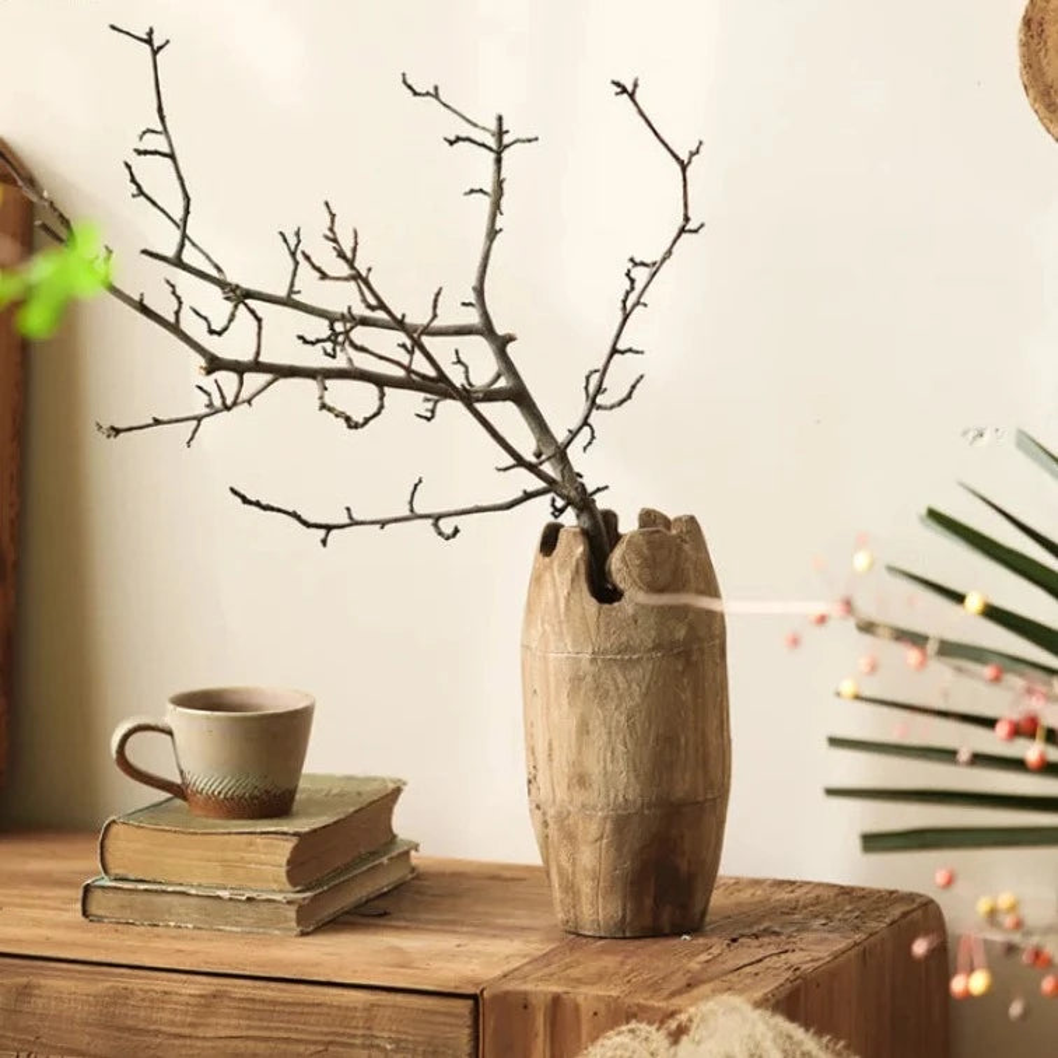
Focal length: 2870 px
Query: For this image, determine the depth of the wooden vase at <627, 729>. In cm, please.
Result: About 166.7 centimeters from the camera.
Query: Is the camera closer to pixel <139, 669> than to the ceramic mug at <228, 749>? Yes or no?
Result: no
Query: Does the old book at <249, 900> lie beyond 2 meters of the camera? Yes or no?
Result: no
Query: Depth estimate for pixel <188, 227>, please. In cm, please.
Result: I'd estimate 205.7 centimeters.
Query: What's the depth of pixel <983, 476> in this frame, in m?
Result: It's 1.836 meters away.
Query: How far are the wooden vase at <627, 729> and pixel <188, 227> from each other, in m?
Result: Estimated: 0.595 meters.
